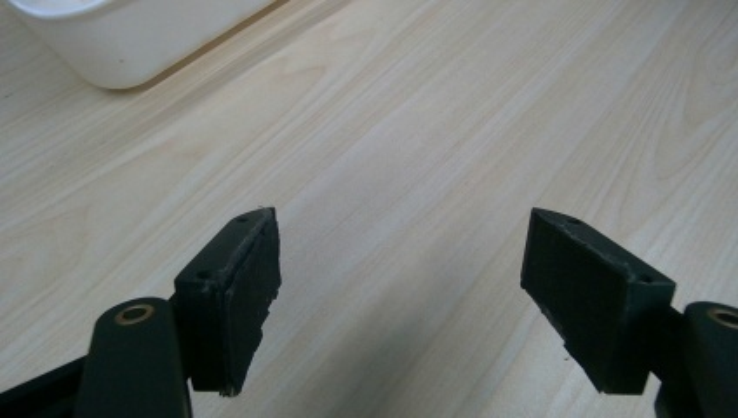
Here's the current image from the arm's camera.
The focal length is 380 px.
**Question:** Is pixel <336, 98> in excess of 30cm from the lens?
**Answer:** no

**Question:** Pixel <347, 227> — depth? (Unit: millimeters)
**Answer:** I'd say 164mm.

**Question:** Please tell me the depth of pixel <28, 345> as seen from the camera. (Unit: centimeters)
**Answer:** About 14.0cm from the camera.

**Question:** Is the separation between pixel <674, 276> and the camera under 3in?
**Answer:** no

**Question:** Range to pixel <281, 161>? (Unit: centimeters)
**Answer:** About 17.9cm from the camera.

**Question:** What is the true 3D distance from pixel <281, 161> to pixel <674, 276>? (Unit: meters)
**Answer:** ~0.177m

